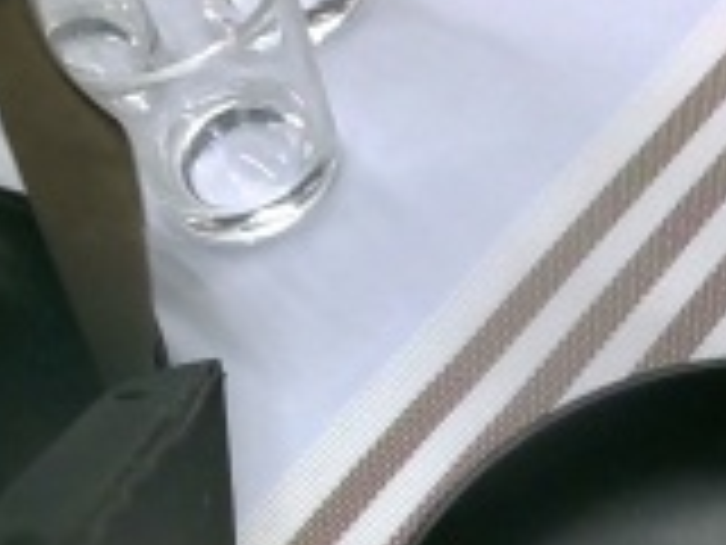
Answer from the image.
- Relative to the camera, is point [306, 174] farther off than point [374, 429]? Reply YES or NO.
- YES
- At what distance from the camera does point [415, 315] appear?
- About 30.5 cm from the camera.
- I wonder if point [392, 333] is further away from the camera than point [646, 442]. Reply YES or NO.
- YES
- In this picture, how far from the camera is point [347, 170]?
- It's roughly 34.3 cm from the lens.
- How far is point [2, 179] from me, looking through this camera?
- About 37.6 cm from the camera.
